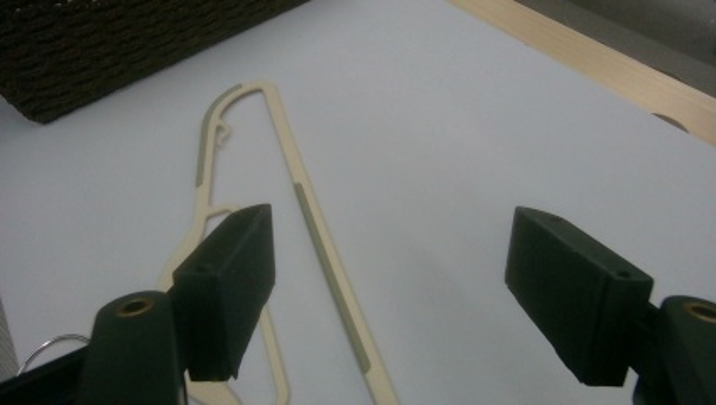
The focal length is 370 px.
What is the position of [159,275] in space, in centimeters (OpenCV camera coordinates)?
(-13.8, 5.1, 25.5)

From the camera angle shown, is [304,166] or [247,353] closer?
[247,353]

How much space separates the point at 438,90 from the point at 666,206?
0.206 meters

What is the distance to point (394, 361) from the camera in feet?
0.723

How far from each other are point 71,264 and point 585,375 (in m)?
0.315

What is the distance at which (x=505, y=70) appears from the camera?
1.198 feet

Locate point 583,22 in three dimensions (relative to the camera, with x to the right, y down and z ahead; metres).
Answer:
(0.966, -0.768, 1.557)

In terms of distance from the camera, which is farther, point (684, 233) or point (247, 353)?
point (684, 233)

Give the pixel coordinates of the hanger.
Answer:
(326, 253)

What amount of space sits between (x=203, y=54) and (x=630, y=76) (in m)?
0.454

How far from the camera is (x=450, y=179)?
0.294 metres

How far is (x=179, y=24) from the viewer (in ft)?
1.186

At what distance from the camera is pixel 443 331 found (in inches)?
9.04

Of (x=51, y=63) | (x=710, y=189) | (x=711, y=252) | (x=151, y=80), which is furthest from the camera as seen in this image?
(x=151, y=80)

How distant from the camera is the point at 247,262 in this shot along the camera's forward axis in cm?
8.1

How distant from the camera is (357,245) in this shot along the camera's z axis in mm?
264

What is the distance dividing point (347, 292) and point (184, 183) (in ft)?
0.538

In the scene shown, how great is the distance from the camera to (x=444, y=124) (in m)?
0.327
